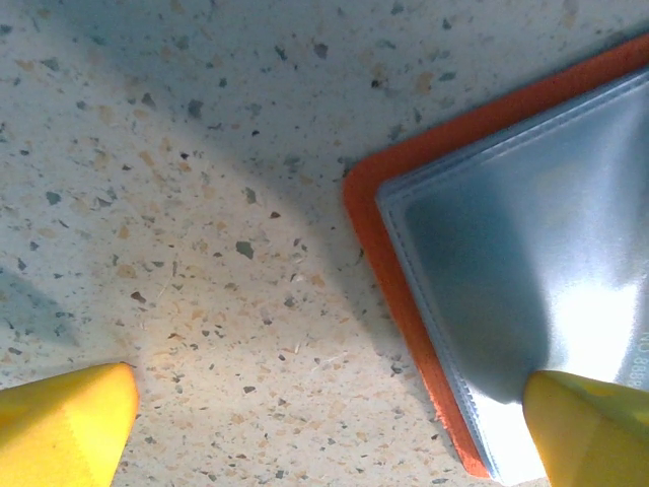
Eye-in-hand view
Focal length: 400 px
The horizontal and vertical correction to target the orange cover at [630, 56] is 5.0 centimetres right and 7.1 centimetres up.
